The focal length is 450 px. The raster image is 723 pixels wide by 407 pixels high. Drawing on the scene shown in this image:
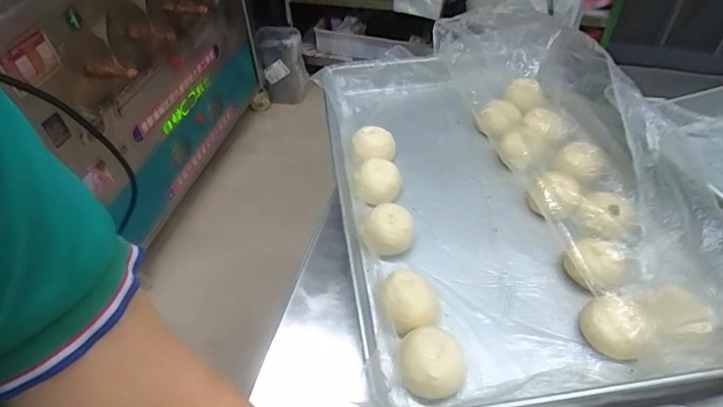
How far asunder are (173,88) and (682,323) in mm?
1630

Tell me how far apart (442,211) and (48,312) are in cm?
51.1

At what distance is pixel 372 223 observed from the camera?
1.874 ft

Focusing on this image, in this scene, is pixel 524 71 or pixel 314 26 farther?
pixel 314 26

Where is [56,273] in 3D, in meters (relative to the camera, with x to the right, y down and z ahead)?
(-0.126, 0.029, 0.188)

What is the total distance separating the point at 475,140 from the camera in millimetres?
733

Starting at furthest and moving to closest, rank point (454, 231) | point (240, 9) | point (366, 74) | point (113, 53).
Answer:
point (240, 9)
point (113, 53)
point (366, 74)
point (454, 231)

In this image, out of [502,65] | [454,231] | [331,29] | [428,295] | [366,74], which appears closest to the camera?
[428,295]

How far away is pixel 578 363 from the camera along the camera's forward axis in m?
0.47

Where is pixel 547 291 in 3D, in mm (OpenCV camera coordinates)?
(222, 106, 544)

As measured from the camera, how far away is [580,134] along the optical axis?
667mm

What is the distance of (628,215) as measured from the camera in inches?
22.21

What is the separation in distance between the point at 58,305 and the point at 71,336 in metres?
0.01

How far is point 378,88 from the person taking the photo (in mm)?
843

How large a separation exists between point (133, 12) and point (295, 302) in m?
1.35

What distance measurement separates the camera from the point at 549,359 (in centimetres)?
47.5

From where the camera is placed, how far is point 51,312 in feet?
0.61

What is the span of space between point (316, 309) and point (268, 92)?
2126 millimetres

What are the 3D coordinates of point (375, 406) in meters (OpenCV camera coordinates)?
(0.012, 0.177, 0.396)

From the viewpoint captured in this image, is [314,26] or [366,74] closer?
[366,74]

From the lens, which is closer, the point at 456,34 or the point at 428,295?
the point at 428,295

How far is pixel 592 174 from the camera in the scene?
61.7cm

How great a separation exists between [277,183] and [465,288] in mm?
1487
